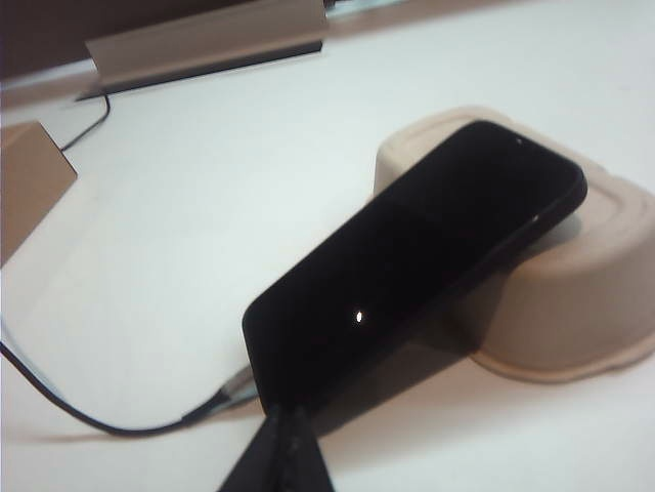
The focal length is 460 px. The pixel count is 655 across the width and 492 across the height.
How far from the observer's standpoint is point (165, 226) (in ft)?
1.213

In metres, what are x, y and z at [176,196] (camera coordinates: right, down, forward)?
(-0.135, -0.042, 0.402)

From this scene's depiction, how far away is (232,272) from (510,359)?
179mm

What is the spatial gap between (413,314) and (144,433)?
0.479 feet

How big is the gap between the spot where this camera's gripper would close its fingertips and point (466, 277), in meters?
0.113

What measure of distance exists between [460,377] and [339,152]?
23.5 centimetres

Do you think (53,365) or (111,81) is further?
(111,81)

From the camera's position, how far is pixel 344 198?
1.130ft

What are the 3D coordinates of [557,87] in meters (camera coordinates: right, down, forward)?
(0.190, -0.133, 0.397)

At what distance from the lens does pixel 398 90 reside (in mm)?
463

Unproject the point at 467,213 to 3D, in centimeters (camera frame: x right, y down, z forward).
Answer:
(5.8, -1.3, 20.2)

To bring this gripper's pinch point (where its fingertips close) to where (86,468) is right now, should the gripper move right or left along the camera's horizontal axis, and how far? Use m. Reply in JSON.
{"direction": "left", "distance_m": 0.108}

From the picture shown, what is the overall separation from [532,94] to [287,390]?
13.07 inches

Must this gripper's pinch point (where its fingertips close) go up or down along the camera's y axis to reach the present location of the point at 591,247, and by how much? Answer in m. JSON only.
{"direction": "up", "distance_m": 0.036}

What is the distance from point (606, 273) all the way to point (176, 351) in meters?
0.220

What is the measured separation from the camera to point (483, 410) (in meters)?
0.202

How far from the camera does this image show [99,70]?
2.422 feet

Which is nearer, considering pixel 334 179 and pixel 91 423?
pixel 91 423

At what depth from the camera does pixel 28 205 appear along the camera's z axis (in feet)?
1.348

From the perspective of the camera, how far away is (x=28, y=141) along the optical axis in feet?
1.383

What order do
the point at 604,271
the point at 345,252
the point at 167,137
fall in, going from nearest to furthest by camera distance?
the point at 604,271 → the point at 345,252 → the point at 167,137

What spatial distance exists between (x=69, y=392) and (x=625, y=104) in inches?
16.77

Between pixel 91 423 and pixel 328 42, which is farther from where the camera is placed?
pixel 328 42

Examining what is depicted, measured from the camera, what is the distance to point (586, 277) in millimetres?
188

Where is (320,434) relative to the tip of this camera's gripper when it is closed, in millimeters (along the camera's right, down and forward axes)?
(3, 48, 114)

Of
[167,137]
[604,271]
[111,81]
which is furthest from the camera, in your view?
[111,81]

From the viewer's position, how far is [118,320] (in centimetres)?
29.7
